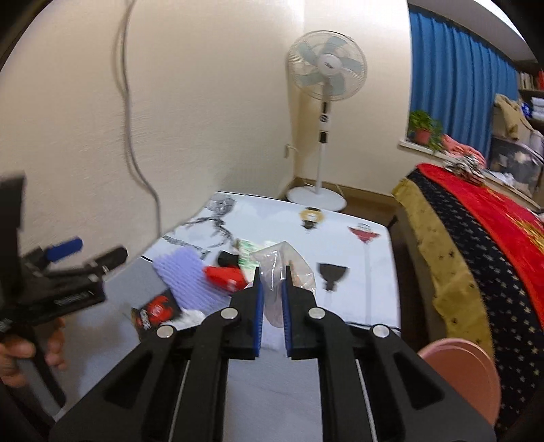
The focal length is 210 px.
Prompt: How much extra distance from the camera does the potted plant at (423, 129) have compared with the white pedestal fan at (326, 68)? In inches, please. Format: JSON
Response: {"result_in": 15.1}

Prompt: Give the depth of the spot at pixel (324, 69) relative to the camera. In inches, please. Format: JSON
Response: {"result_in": 33.1}

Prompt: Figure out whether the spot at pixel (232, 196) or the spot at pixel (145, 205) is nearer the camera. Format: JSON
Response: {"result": "spot at pixel (145, 205)"}

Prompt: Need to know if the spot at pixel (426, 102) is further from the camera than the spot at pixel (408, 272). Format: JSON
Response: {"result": true}

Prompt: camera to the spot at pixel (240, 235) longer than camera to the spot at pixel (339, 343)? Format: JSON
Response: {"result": true}

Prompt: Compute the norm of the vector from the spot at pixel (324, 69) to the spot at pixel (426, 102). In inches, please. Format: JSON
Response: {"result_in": 55.0}

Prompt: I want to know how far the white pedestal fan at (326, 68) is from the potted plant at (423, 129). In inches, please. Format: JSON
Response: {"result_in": 39.4}

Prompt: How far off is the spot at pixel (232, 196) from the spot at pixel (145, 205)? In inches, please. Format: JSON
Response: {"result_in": 10.5}

